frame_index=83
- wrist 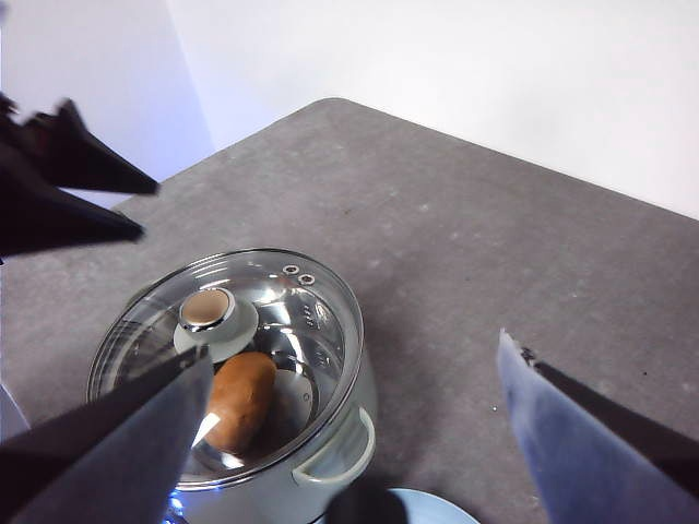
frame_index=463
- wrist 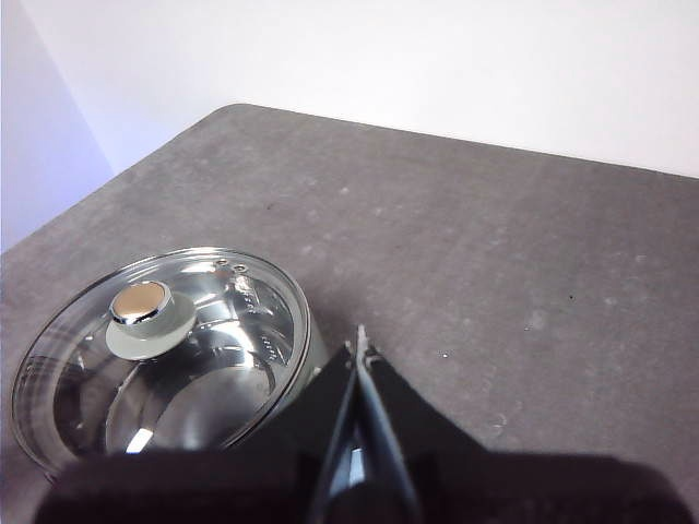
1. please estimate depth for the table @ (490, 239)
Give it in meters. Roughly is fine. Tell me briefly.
Roughly 0.65 meters.
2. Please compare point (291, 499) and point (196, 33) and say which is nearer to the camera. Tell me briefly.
Point (291, 499).
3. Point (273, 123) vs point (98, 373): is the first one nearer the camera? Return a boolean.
false
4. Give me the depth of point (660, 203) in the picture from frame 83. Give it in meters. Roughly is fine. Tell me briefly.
Approximately 0.72 meters.
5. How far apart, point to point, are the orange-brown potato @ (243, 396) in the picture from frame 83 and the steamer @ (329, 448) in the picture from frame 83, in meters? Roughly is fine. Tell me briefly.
~0.10 meters
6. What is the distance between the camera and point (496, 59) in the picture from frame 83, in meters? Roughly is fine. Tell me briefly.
0.78 meters, roughly.
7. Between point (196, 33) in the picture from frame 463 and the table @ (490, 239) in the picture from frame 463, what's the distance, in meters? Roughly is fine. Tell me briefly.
Looks like 0.77 meters.
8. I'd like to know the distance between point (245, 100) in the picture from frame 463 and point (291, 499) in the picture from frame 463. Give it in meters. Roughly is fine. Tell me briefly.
About 1.11 meters, straight-line.
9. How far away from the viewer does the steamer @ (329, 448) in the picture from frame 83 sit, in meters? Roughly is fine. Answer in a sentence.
It's about 0.38 meters away.
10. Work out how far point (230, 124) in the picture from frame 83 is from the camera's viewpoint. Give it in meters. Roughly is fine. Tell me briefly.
Roughly 1.51 meters.
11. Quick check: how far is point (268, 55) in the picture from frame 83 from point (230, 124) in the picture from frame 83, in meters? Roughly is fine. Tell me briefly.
About 0.37 meters, straight-line.
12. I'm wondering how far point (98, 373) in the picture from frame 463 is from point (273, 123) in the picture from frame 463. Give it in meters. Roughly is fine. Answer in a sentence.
It's about 0.65 meters.
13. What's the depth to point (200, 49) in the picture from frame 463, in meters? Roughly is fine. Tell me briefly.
Looks like 1.04 meters.
